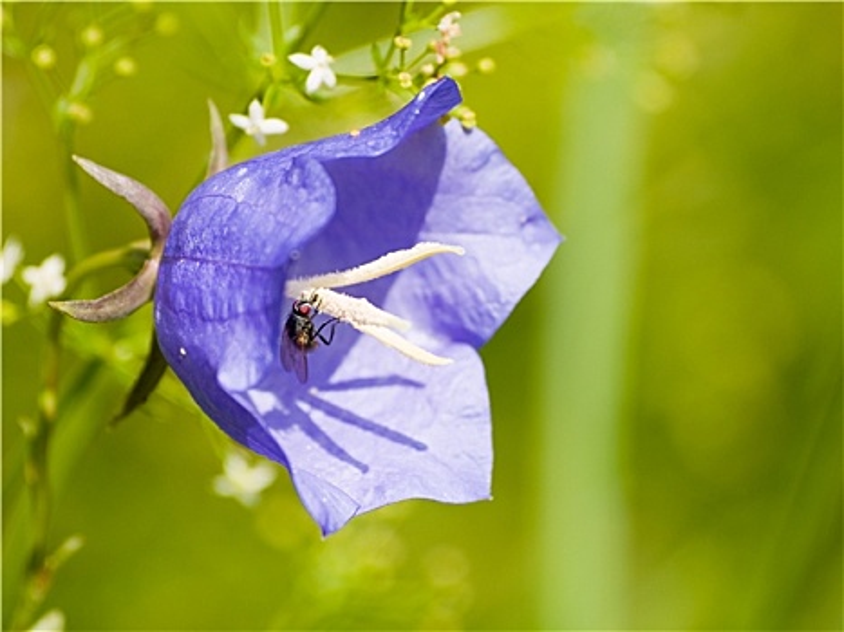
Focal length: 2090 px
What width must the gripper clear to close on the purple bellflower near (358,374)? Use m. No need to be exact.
0.03
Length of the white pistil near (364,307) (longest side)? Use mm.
14
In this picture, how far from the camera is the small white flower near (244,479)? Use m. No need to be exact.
0.19
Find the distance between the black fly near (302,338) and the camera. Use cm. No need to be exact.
17
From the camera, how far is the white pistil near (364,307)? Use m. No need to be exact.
0.17
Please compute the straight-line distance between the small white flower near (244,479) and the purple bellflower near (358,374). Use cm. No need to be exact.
2
